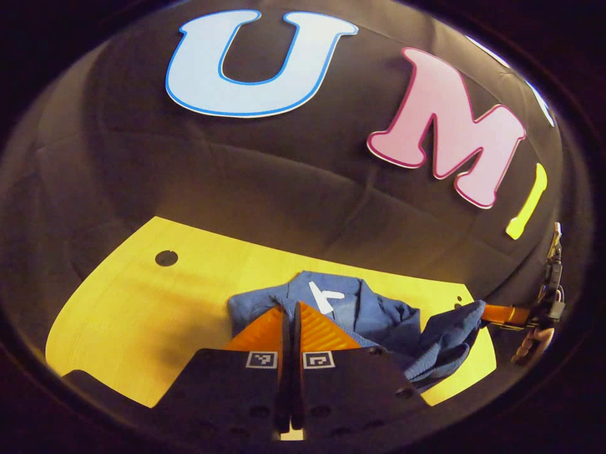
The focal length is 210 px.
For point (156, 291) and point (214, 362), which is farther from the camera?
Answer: Point (156, 291)
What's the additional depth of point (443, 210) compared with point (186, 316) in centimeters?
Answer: Approx. 7.9 cm
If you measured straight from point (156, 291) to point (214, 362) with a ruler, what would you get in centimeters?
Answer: Approx. 37.3 cm
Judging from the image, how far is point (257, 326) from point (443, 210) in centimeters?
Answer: Approx. 44.9 cm
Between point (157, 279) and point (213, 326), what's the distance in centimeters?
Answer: Approx. 17.6 cm
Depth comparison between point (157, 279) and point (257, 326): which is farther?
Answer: Point (157, 279)
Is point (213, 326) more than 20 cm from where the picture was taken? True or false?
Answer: True
